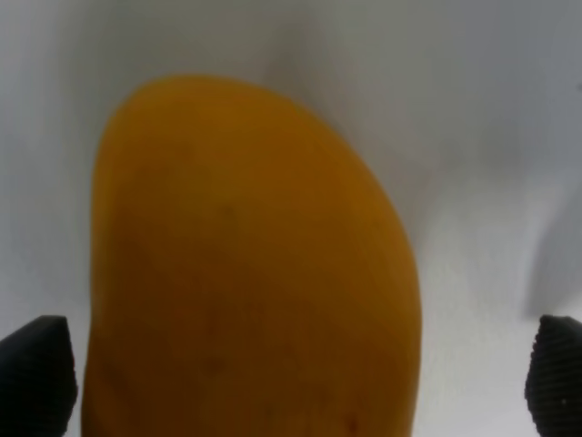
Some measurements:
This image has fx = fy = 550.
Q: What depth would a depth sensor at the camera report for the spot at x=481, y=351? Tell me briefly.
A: I'd estimate 13.6 centimeters.
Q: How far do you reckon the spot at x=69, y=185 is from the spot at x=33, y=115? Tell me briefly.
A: I get 1.7 centimeters.
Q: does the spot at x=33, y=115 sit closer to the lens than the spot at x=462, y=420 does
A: Yep
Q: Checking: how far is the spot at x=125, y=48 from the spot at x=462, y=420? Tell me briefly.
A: Approximately 12.0 centimeters.
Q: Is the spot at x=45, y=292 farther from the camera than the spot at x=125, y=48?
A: Yep
